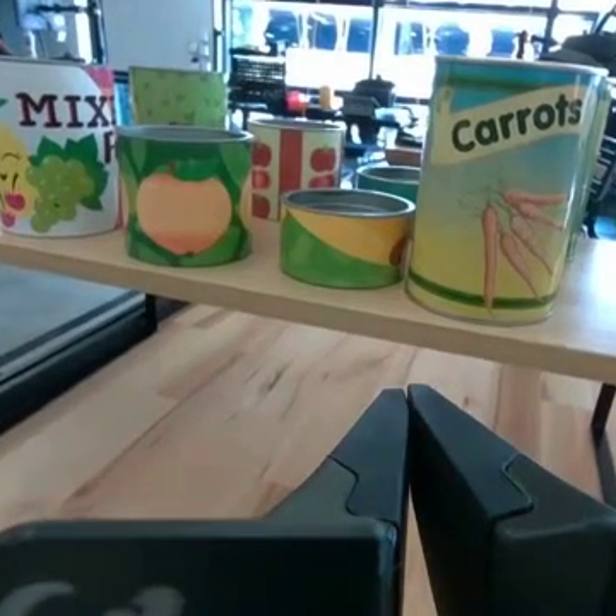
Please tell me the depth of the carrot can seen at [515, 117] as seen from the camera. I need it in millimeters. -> 190 millimeters
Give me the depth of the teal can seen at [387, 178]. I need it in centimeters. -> 34.9 centimeters
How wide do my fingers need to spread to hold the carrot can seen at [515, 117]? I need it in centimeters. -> 5.7 centimeters
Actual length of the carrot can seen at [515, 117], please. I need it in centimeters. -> 9.3 centimeters
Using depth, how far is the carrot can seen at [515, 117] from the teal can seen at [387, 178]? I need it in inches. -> 6.5 inches
